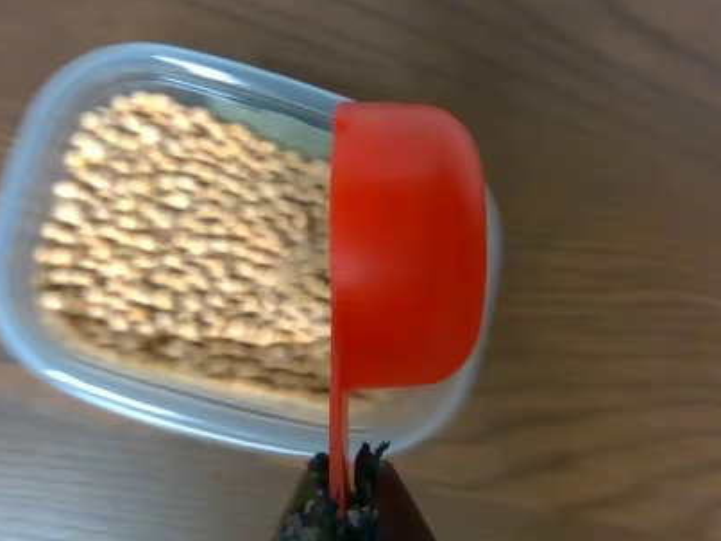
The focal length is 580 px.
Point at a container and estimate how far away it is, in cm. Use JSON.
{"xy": [242, 92], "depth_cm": 19.9}
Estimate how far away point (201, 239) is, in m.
0.21
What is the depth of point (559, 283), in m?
0.29
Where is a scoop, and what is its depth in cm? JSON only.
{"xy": [410, 206], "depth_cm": 10.4}
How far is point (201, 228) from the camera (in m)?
0.21
